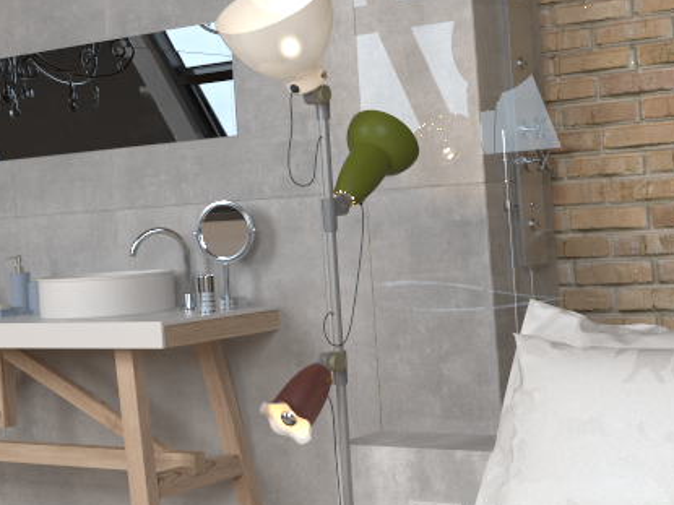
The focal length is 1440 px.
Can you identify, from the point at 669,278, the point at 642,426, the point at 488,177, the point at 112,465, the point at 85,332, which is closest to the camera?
the point at 642,426

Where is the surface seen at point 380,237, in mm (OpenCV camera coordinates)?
(109, -38, 3605)

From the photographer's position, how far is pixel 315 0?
3.02 meters

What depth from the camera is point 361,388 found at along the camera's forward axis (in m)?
4.43

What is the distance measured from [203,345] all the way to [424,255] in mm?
1316

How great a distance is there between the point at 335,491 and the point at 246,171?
1.04m

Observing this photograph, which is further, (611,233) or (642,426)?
(611,233)

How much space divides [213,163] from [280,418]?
5.46 ft

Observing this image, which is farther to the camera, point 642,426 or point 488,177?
point 488,177

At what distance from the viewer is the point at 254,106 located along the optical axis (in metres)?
4.60

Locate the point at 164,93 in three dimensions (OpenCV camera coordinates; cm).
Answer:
(-58, -53, 480)

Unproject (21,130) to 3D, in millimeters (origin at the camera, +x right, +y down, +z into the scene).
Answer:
(-1148, -443, 5192)

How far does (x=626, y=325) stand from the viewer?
306cm

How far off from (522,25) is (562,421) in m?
1.06

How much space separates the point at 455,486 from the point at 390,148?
777 mm

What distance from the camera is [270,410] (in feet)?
10.4

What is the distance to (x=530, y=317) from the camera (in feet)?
10.3

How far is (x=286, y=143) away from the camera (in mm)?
4535

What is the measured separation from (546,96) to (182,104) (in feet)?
5.73

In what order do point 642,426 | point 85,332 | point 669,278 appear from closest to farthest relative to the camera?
point 642,426
point 669,278
point 85,332

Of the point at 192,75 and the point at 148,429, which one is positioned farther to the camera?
the point at 192,75

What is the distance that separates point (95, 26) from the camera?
497 cm

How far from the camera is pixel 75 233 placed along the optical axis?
5.08 meters
